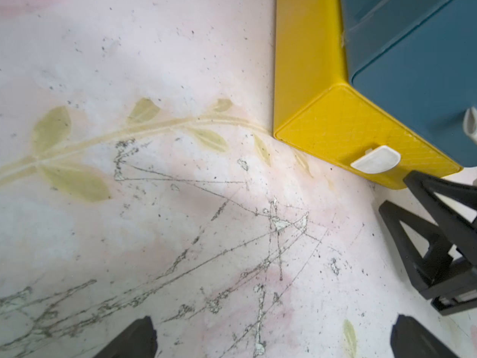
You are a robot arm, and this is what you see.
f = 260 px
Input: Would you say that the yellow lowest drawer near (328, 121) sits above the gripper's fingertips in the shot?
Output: Yes.
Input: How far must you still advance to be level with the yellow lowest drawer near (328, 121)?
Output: Roughly 12.5 centimeters.
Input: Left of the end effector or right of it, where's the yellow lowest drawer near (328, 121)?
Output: Right.
